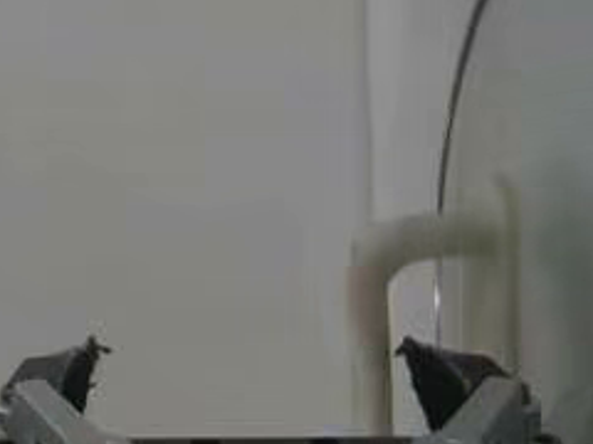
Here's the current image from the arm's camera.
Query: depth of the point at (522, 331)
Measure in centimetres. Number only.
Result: 32.6
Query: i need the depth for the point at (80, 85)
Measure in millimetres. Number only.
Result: 535
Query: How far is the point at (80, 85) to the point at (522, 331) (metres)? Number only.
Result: 0.340
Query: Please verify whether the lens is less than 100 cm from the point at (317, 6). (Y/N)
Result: Y
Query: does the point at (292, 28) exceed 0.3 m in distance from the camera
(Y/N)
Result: Y
